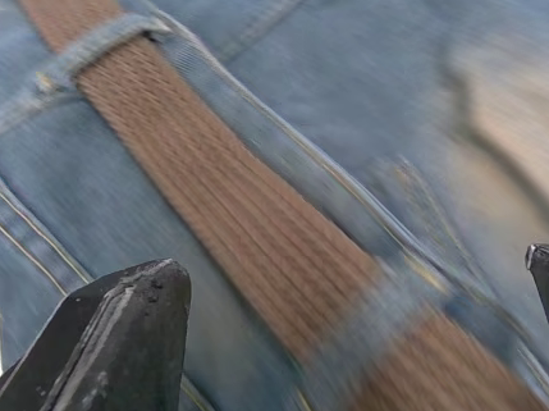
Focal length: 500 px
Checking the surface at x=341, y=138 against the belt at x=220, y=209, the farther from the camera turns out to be the surface at x=341, y=138.
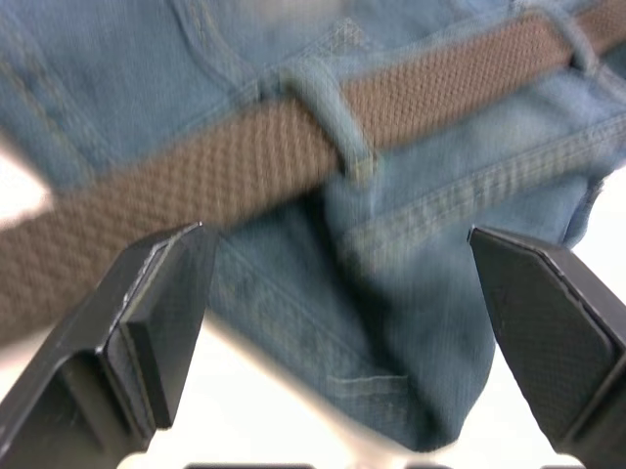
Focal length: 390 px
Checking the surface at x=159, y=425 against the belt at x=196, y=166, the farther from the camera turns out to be the belt at x=196, y=166.
